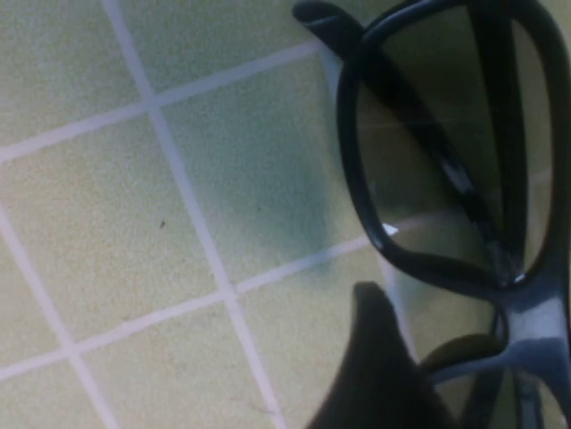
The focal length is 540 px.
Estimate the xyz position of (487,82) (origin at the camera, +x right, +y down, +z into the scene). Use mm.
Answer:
(50, -35, 134)

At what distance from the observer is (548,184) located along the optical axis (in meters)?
0.142

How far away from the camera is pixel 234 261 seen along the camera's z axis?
0.450ft

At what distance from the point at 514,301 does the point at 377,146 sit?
0.051 m

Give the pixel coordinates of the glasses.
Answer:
(437,180)

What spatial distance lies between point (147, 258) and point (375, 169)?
6.1 cm

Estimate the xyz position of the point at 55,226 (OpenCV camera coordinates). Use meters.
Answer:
(-0.053, 0.000, 0.128)

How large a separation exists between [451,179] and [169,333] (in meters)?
0.082

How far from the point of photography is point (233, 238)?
13.8 cm

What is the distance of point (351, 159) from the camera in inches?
5.22

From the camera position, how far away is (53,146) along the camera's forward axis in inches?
4.82

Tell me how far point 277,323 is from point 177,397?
3.4cm

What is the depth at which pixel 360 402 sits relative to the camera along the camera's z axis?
71mm

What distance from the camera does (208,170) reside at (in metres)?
0.127

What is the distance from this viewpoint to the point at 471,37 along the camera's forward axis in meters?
0.130
